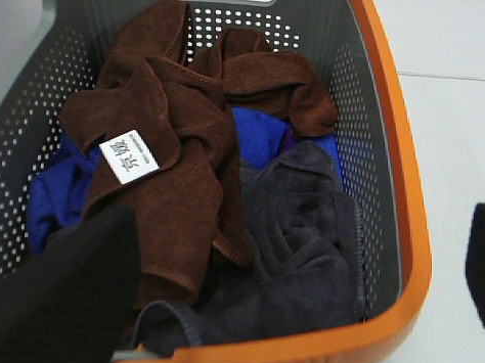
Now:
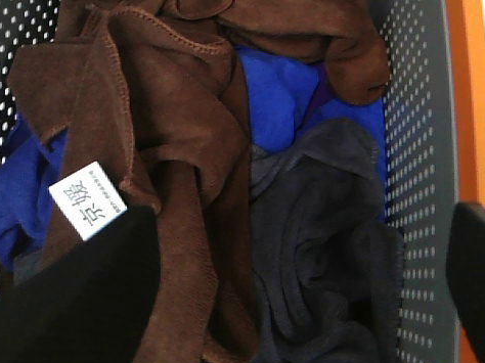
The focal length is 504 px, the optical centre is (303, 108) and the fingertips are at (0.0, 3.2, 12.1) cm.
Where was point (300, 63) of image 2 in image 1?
[272, 117]
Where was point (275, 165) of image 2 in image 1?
[257, 172]
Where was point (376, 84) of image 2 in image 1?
[327, 121]
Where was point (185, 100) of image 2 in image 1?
[195, 105]
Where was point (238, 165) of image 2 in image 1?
[231, 156]
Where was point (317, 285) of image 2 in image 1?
[296, 229]
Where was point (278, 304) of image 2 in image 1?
[266, 244]
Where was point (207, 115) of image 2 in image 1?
[211, 113]
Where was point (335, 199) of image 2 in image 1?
[305, 187]
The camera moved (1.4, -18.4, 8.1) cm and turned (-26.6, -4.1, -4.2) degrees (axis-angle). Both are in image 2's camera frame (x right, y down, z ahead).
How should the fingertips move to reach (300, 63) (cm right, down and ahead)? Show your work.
In image 1: (272, 117)
Lens distortion: small
With the camera's turn undone = (272, 117) rotated by (26.6, 4.1, 4.2) degrees = (316, -134)
Parallax in y = -134 − 63 = -197 px
Pixels from centre = -134 − 108 = -242 px
Depth = (focal length × move down − pixels from centre × move ahead) / parallax = (504 × (-18.4) − (-242) × 8.1) / (-197) = (-9273.6 − (-1960.2)) / (-197) = -7313.4 / (-197) = 37.1 cm
Right of the camera = (x − centre x) × depth / focal length = (300 − 303) × 37.1 / 504 = -0.2 cm
Down from the camera = (y − centre y) × depth / focal length = (63 − 108) × 37.1 / 504 = -3.3 cm
From the fingertips = (right, down, depth) − fingertips = (-0.2, -3.3, 37.1) − (0.0, 3.2, 12.1) = (-0.2, -6.5, 25.0) cm
Would closing now pinch that exact spot? no
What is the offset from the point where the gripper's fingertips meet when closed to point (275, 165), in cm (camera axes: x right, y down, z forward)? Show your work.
In image 1: (257, 172)
Lens distortion: small
With the camera's turn undone = (257, 172) rotated by (26.6, 4.1, 4.2) degrees = (297, -71)
Parallax in y = -71 − 165 = -236 px
Pixels from centre = -71 − 108 = -179 px
Depth = (focal length × move down − pixels from centre × move ahead) / parallax = (504 × (-18.4) − (-179) × 8.1) / (-236) = (-9273.6 − (-1449.9)) / (-236) = -7823.7 / (-236) = 33.2 cm
Right of the camera = (x − centre x) × depth / focal length = (275 − 303) × 33.2 / 504 = -1.8 cm
Down from the camera = (y − centre y) × depth / focal length = (165 − 108) × 33.2 / 504 = 3.8 cm
From the fingertips = (right, down, depth) − fingertips = (-1.8, 3.8, 33.2) − (0.0, 3.2, 12.1) = (-1.8, 0.6, 21.1) cm
Would closing now pinch that exact spot? no
